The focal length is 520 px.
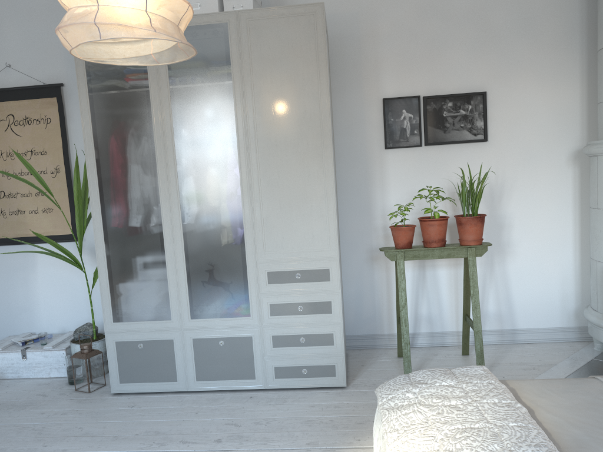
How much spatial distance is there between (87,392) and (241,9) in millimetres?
2497

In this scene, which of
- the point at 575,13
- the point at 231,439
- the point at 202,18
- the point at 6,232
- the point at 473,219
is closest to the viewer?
the point at 231,439

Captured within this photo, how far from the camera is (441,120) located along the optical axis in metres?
3.54

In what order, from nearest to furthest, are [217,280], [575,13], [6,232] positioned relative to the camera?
[575,13], [6,232], [217,280]

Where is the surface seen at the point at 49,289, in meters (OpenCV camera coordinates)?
(-1.90, 0.40, 3.94)

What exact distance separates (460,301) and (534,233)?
679mm

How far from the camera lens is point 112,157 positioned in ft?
19.3

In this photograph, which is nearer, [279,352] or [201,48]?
[279,352]

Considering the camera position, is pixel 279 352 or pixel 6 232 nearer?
pixel 279 352

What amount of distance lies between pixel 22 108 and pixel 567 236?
394 cm

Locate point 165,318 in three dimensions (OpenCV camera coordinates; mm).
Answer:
(-1496, 910, 5755)

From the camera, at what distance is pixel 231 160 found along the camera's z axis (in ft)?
17.7

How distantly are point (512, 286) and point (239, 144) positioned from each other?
7.00 ft

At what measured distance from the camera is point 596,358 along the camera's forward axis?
3252mm

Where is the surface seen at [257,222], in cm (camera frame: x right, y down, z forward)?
(-25, -7, 299)

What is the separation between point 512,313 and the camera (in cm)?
367

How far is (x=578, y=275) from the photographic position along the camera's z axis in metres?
3.60

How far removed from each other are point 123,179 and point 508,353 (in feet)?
14.1

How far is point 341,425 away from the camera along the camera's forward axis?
2.62 metres

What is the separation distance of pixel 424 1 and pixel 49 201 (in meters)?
2.99

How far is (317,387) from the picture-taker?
10.2 ft

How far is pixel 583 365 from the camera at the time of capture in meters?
3.17

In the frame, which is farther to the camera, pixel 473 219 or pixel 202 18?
pixel 473 219
